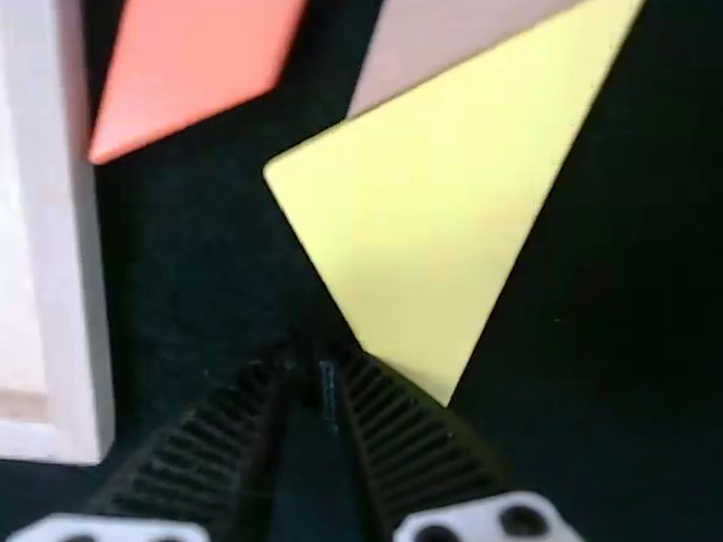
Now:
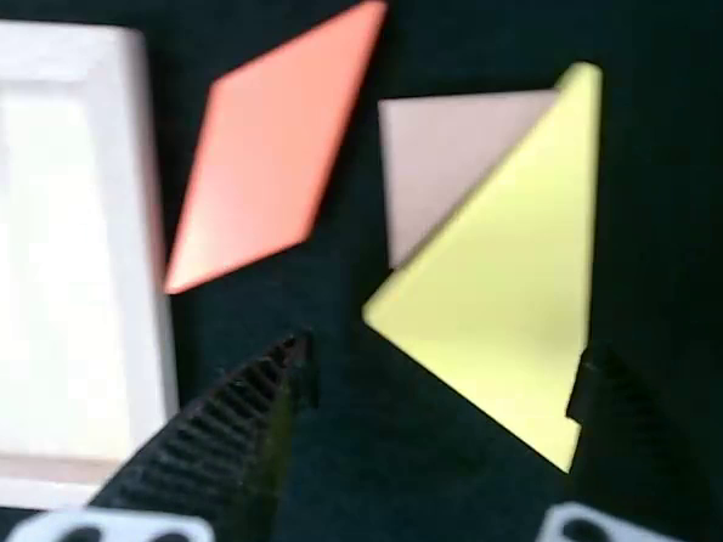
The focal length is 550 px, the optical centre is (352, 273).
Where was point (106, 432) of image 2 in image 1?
[14, 349]
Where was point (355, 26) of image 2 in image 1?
out of view
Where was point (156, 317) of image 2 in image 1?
[76, 196]
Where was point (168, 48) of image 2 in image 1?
out of view
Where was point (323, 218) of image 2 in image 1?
[297, 74]
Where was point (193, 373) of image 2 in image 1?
[125, 278]
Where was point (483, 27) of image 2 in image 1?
out of view
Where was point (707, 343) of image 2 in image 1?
out of view
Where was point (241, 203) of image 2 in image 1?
[188, 37]
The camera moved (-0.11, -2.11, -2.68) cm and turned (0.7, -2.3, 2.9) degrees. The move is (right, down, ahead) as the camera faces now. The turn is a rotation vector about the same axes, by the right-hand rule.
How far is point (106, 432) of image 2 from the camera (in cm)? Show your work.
Same point in image 1: (14, 349)
Lens distortion: small
Corrected for the turn = (14, 349) rotated by (-0.7, 2.3, -2.9) degrees = (47, 370)
Disparity in y = 370 - 432 = -62 px
Pixels from centre = 370 - 273 = 97 px
Depth = (focal length · move down - pixels from centre · move ahead) / disparity = (550 · (-2.11) - 97 · (-2.68)) / (-62) = (-1160.5 - (-259.96)) / (-62) = -900.54 / (-62) = 14.5 cm
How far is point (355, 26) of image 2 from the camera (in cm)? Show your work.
Same point in image 1: out of view, so can't triangulate
Depth ≈ 10.5 cm
